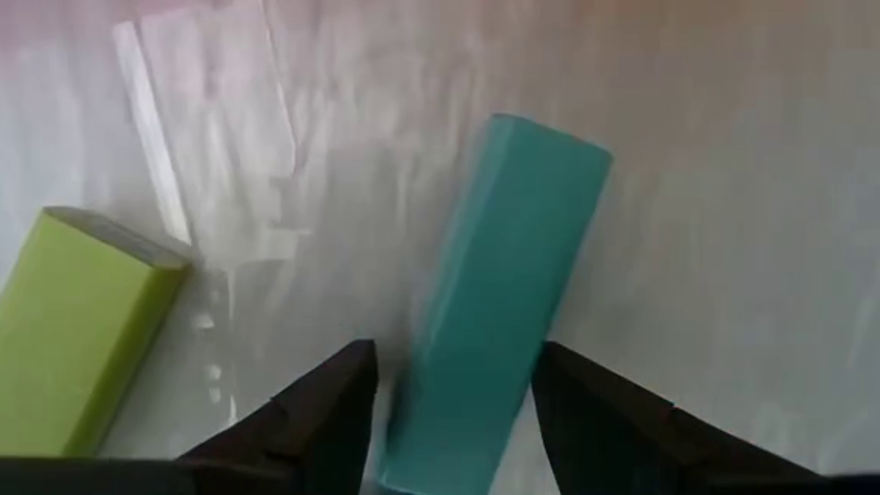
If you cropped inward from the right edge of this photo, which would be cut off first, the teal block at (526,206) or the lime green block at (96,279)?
the teal block

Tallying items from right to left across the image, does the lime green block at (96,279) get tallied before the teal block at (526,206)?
no

